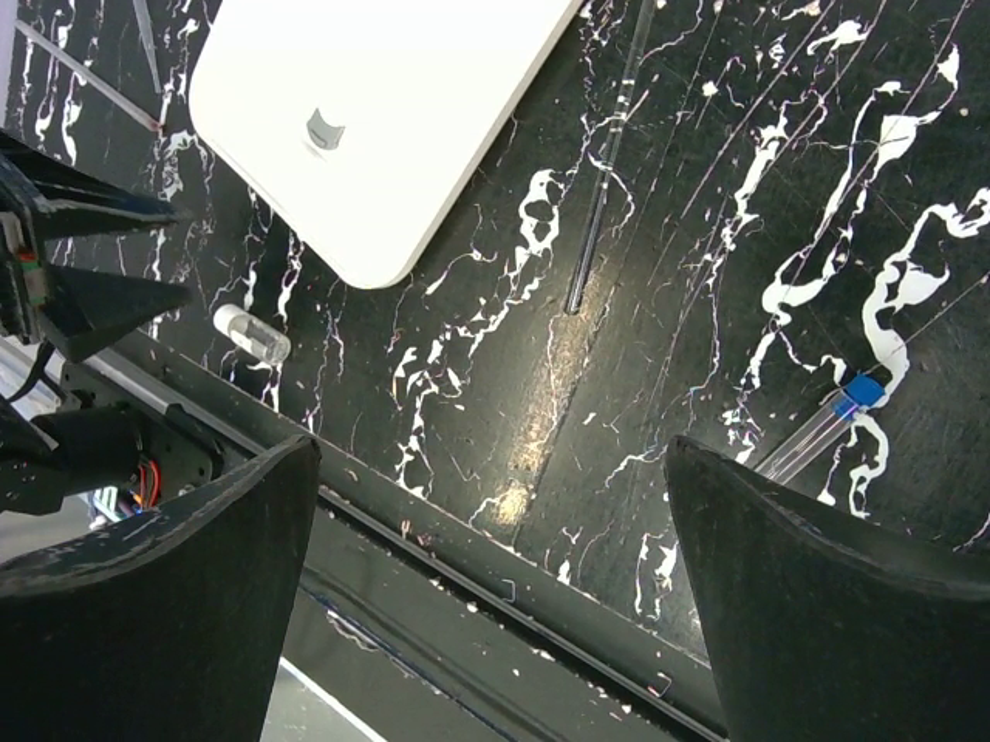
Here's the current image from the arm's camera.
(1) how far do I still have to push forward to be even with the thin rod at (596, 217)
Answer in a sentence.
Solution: The approach depth from the fingertips to the thin rod at (596, 217) is about 17.7cm.
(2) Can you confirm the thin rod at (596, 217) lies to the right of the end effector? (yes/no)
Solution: yes
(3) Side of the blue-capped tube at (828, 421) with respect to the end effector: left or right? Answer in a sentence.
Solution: With respect to the fingers, the blue-capped tube at (828, 421) is located on the right.
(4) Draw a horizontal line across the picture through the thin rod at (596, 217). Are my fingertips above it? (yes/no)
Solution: No.
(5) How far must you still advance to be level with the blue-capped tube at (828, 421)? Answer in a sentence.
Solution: The fingertips would come level with the blue-capped tube at (828, 421) after a forward move of 7.3cm.
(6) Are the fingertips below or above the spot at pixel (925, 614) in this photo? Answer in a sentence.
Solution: The fingertips appear above the spot at pixel (925, 614) in the photo.
